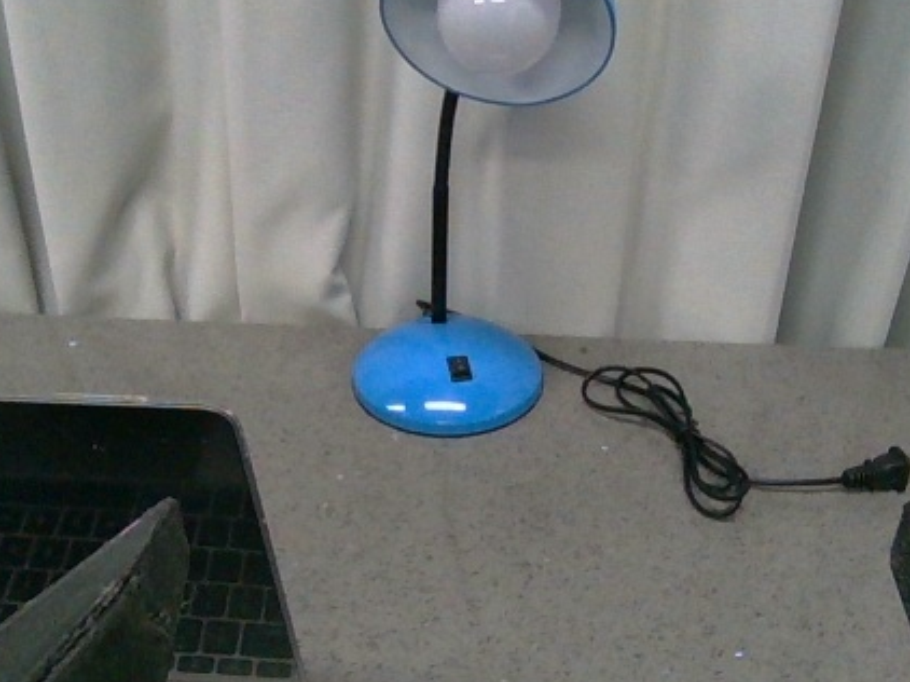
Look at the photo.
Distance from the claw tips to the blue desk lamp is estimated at 34 centimeters.
